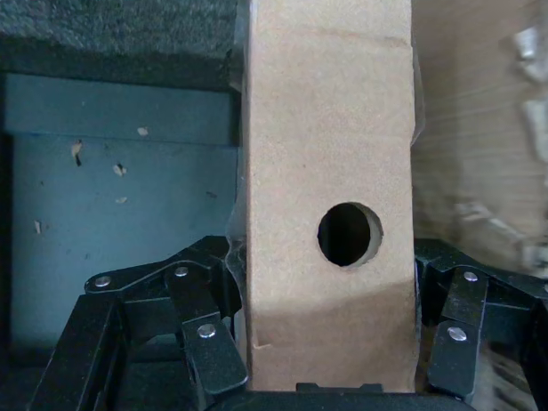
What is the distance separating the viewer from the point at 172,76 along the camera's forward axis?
275mm

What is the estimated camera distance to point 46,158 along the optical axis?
30.1 cm

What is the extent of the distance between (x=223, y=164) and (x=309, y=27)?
0.213 meters

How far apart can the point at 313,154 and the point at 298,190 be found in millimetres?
11

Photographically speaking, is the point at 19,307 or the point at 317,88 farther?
the point at 19,307

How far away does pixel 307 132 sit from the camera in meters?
0.110

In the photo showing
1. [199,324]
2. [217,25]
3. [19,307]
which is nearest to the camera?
[199,324]

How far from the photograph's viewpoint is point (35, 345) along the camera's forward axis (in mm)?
312

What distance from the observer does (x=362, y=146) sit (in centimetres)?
11.2

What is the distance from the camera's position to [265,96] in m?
0.109

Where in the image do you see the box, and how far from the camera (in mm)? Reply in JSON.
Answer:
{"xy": [327, 186], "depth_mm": 110}

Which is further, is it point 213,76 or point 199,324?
point 213,76

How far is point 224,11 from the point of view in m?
0.219

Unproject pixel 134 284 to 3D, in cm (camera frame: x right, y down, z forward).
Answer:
(-3.8, 2.2, 10.9)

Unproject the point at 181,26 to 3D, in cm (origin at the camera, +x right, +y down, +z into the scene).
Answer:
(-5.3, -10.2, 22.4)

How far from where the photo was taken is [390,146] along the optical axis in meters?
0.114

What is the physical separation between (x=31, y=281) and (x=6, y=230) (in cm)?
4.2
